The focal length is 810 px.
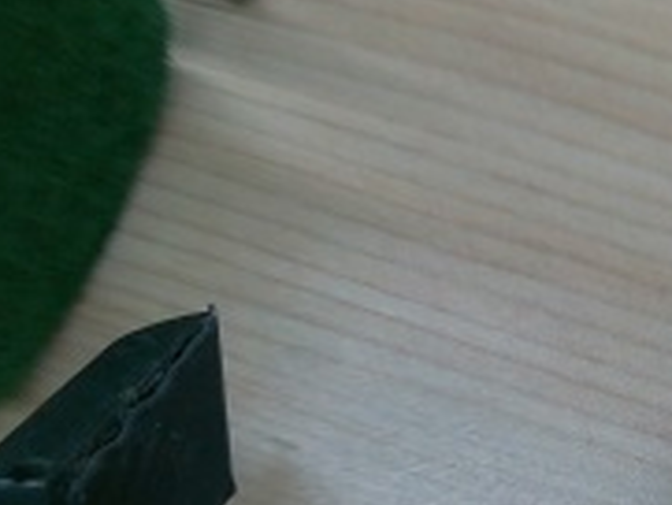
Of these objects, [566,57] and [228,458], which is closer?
[228,458]

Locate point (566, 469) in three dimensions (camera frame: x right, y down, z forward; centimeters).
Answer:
(3.4, 3.2, 11.3)

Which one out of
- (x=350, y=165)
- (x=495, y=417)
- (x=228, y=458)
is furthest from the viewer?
(x=350, y=165)

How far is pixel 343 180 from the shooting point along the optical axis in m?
0.142

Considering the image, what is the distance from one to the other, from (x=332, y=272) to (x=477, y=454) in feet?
0.125

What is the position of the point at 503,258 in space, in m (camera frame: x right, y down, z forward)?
(0.028, 0.001, 0.131)

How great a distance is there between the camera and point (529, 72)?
149 millimetres

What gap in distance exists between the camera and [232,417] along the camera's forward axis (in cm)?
12.3

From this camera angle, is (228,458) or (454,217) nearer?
(228,458)

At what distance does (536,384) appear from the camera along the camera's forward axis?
0.393 ft

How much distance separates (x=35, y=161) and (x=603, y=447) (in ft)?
0.289

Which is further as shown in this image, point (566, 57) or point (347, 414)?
point (566, 57)

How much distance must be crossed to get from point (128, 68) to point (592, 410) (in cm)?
8.9

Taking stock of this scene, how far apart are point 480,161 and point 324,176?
27 millimetres

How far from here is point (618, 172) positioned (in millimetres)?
137

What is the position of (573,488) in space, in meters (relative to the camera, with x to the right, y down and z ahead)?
(0.034, 0.034, 0.111)

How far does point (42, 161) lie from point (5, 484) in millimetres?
63

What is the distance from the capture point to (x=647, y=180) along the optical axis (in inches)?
5.32

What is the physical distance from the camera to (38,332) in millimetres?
125

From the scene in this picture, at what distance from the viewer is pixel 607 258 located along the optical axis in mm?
129

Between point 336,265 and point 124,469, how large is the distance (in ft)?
0.219

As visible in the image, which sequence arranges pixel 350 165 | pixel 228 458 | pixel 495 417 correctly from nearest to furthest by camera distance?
1. pixel 228 458
2. pixel 495 417
3. pixel 350 165

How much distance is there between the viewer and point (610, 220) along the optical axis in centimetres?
13.2
